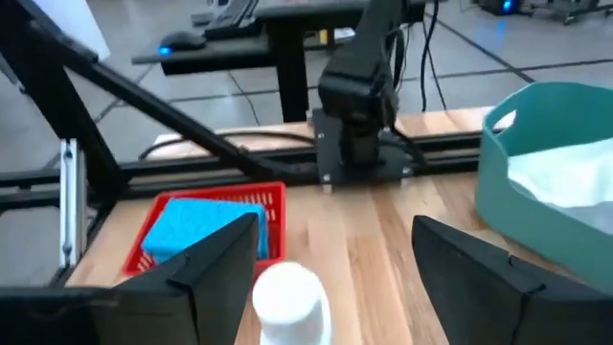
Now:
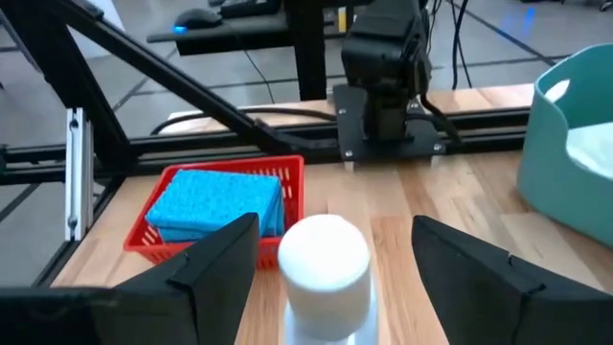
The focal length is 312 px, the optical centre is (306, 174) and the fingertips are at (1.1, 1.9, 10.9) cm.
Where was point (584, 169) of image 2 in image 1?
[523, 193]
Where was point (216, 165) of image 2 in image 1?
[205, 192]
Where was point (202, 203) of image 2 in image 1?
[193, 230]
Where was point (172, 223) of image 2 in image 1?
[166, 250]
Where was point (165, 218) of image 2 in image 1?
[159, 245]
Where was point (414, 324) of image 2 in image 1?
[383, 335]
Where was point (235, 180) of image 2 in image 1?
[222, 207]
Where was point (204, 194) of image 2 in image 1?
[194, 221]
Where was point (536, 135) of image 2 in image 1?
[487, 163]
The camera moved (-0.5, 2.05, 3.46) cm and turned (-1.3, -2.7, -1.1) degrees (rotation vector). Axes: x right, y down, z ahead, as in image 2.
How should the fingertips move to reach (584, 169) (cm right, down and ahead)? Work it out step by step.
In image 1: (523, 193)
Lens distortion: small
Without the rotation = (523, 193) rotated by (1.3, 2.7, 1.1) degrees = (545, 191)
Shift in x = 545 - 584 = -39 px
Pixels from centre = 545 - 306 = 239 px
Depth = (focal length · move right - pixels from centre · move ahead) / shift = (312 · (-0.5) - 239 · 3.46) / (-39) = (-156 - 826.94) / (-39) = -982.94 / (-39) = 25.2 cm
Right of the camera ≈ 22.7 cm
Down from the camera ≈ -0.4 cm
From the fingertips = (right, down, depth) - fingertips = (22.7, -0.4, 25.2) - (1.1, 1.9, 10.9) = (21.6, -2.3, 14.3) cm
Between the fingers? no
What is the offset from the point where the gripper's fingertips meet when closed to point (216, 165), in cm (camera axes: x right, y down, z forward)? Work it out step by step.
In image 1: (205, 192)
Lens distortion: small
Without the rotation = (205, 192) rotated by (1.3, 2.7, 1.1) degrees = (221, 183)
Shift in y = 183 - 165 = 18 px
Pixels from centre = 183 - 174 = 9 px
Depth = (focal length · move down - pixels from centre · move ahead) / shift = (312 · 2.05 - 9 · 3.46) / 18 = (639.6 - 31.14) / 18 = 608.46 / 18 = 33.8 cm
Right of the camera = (x - centre x) · depth / focal length = (216 - 306) · 33.8 / 312 = -9.7 cm
Down from the camera = (y - centre y) · depth / focal length = (165 - 174) · 33.8 / 312 = -1.0 cm
From the fingertips = (right, down, depth) - fingertips = (-9.7, -1.0, 33.8) - (1.1, 1.9, 10.9) = (-10.8, -2.9, 22.9) cm
Between the fingers? no
